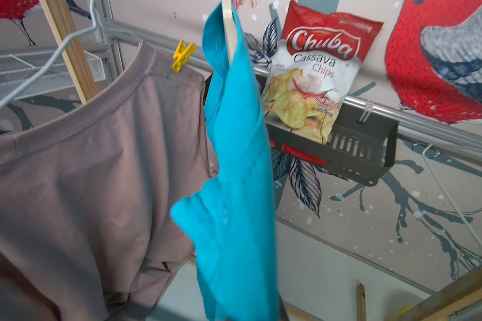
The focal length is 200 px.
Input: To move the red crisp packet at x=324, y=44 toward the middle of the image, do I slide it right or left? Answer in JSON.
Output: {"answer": "left"}
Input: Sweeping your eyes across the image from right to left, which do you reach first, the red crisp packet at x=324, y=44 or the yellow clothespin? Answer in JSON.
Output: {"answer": "the red crisp packet"}
